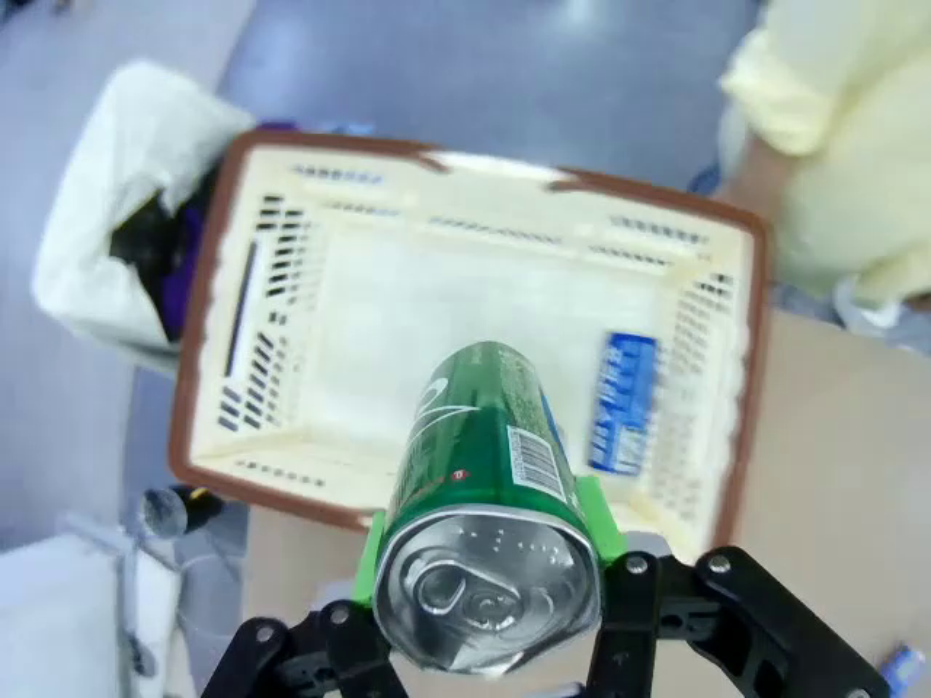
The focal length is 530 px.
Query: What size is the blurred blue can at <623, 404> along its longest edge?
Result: approx. 129 mm
